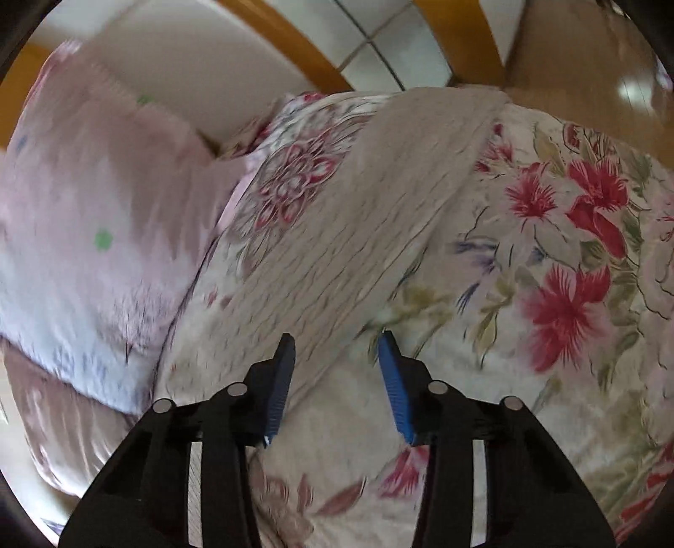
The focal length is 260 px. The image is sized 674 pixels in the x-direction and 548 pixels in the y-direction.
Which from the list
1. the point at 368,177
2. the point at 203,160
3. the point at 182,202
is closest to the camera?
the point at 368,177

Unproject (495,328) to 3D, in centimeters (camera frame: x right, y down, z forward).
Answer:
(6.3, 2.1, 8.7)

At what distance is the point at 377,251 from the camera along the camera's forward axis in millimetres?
137

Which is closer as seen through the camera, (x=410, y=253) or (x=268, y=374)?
(x=268, y=374)

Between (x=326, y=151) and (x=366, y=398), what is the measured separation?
0.184 meters

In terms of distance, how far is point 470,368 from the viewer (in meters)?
0.089

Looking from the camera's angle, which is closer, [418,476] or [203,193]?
[418,476]

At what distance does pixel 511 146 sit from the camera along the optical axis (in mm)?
102

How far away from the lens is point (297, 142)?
0.776 ft

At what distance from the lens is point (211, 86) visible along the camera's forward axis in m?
0.295

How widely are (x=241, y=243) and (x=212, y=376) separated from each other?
12.8 centimetres

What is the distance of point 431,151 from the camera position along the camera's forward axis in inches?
5.27

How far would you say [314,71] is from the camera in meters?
0.382

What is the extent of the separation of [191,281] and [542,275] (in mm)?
333

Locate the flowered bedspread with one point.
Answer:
(569, 274)

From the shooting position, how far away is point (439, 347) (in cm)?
10.0

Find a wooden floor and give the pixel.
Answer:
(590, 63)

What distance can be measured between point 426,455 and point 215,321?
8.29 inches

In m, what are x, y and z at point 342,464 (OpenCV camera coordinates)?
(0.003, 0.095, 0.104)
